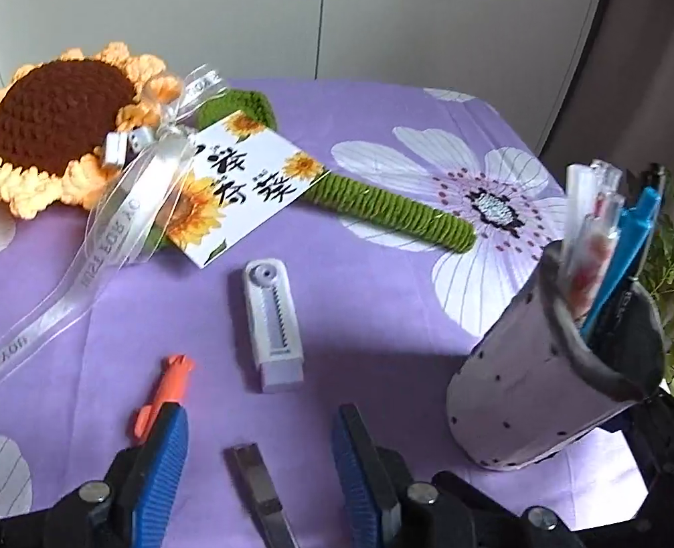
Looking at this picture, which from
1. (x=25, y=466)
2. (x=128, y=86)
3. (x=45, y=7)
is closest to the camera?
(x=25, y=466)

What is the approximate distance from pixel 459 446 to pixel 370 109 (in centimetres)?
33.2

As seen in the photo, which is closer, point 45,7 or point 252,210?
point 252,210

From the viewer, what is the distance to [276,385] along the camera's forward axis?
0.632 ft

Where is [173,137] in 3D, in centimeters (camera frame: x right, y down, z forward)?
(-10.1, -8.9, 23.8)

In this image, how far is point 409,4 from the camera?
562 millimetres

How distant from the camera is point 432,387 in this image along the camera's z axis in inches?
8.53

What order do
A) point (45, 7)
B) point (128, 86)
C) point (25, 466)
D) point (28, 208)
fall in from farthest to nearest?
point (45, 7) > point (128, 86) > point (28, 208) > point (25, 466)

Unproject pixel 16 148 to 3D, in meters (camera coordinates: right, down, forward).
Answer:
(-0.223, -0.098, 0.219)

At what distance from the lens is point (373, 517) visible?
0.234 feet

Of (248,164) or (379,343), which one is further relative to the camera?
(248,164)

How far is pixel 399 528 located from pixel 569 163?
98.7 centimetres

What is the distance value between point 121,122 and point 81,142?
0.108 ft

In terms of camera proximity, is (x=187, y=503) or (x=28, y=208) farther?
(x=28, y=208)

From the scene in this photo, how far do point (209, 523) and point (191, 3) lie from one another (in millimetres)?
630

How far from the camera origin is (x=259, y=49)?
577mm

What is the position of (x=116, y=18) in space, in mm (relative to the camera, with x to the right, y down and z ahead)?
(-303, -393, 461)

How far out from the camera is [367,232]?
0.28 meters

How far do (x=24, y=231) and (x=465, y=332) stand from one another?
0.32 meters

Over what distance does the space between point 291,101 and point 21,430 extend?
0.37m

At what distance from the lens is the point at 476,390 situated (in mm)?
180

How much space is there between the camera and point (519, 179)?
370 mm

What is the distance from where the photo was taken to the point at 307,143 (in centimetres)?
34.4
